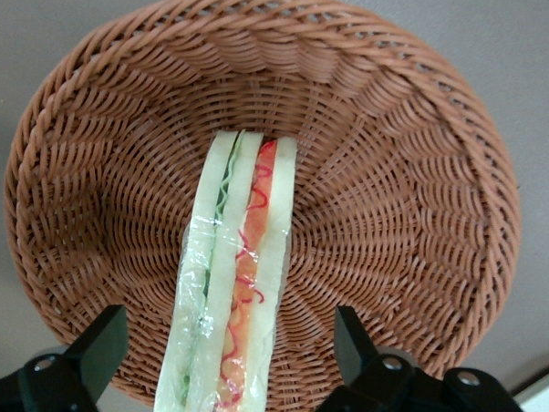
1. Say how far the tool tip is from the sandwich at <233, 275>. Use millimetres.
16 mm
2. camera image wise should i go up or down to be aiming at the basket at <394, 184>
up
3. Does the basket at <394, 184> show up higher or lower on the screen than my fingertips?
higher
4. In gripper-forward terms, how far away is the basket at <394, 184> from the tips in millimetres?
67 mm
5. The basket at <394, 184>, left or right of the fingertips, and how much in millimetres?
right 97 mm
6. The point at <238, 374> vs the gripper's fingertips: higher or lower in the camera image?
lower
